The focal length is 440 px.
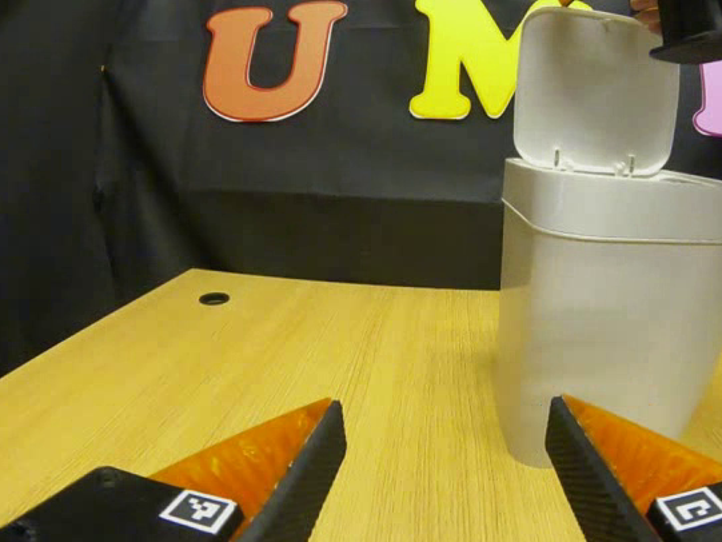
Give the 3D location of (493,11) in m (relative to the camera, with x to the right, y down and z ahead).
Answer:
(0.217, -0.537, 0.615)

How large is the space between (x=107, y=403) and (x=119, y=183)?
574 mm

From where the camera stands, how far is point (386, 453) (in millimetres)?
339

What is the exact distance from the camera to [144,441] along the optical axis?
0.33 meters

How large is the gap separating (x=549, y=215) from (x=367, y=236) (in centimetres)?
51.5

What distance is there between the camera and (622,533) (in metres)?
0.07

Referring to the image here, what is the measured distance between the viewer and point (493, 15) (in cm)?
61.8

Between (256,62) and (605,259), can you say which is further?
(256,62)

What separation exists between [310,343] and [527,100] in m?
0.41

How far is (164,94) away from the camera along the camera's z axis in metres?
0.71

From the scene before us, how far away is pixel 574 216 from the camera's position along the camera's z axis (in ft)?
0.73

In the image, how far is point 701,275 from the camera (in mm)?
213

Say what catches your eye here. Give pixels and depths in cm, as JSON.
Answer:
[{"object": "white desktop bin", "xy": [622, 318], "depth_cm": 23.6}, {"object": "wooden table", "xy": [348, 373], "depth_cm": 46.8}]

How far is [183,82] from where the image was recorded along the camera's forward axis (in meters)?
0.71

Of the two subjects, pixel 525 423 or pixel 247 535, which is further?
pixel 525 423

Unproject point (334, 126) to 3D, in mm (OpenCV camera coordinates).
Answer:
(-55, -283, 707)

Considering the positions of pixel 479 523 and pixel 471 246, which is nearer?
pixel 479 523

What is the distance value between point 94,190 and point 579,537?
3.157ft
